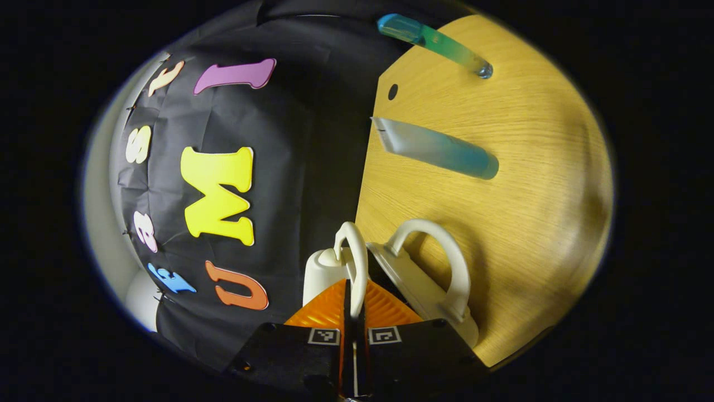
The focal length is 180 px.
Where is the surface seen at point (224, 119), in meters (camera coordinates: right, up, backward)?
(-0.423, 0.310, -0.392)

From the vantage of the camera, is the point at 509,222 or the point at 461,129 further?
the point at 461,129

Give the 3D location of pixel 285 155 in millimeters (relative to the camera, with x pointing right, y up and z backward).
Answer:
(-213, 168, -493)

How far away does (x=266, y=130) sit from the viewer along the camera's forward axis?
454mm

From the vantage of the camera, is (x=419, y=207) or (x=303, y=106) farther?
(x=303, y=106)

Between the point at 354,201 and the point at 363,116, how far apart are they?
32.8cm

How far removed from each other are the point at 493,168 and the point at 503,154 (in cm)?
2.5

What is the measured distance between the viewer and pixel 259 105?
0.420 meters

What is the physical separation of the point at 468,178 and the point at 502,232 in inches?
3.46

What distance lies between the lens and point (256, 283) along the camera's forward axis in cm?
57.2

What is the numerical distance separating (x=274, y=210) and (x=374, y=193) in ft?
1.042

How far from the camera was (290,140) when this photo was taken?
487mm

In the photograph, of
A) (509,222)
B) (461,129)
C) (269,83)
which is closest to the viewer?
(509,222)

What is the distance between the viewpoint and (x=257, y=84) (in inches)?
15.25

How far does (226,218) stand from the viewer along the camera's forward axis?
1.587 feet

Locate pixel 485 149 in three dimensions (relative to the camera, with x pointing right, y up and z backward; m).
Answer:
(0.153, 0.074, -0.163)

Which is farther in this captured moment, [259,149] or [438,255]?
[259,149]

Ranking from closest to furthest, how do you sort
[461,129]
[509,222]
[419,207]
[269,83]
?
[509,222], [461,129], [419,207], [269,83]

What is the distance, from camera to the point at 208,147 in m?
0.403

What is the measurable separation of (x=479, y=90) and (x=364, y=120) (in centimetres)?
43.5

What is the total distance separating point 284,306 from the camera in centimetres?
62.4

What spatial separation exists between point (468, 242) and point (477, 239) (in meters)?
0.015

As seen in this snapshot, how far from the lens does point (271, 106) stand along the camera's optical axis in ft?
1.426
